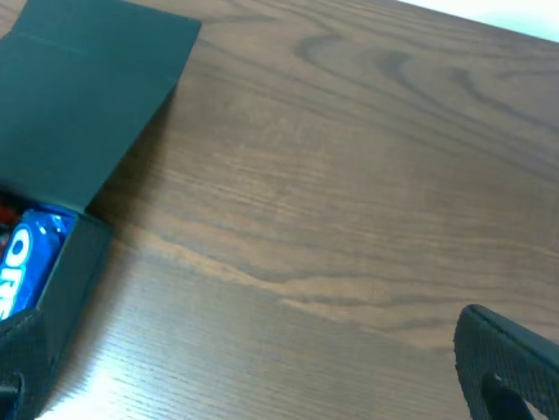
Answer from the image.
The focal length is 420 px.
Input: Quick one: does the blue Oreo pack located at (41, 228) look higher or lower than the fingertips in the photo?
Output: Higher.
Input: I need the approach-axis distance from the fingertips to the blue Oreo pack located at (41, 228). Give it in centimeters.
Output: About 21.1 cm.
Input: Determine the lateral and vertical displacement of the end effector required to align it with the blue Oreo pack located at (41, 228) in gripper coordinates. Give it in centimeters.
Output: Left 16.2 cm, down 9.6 cm.
